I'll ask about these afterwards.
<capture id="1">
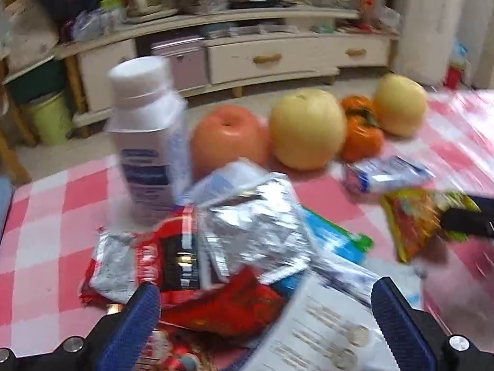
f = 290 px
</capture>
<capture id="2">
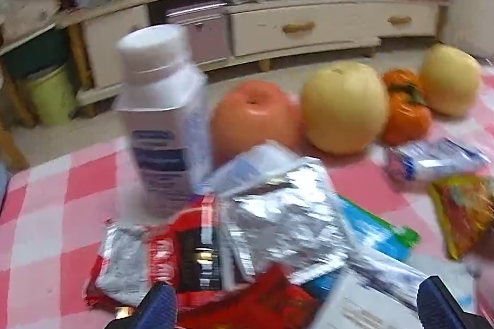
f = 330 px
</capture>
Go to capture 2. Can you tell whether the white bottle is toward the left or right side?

left

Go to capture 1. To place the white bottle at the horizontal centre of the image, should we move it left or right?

right

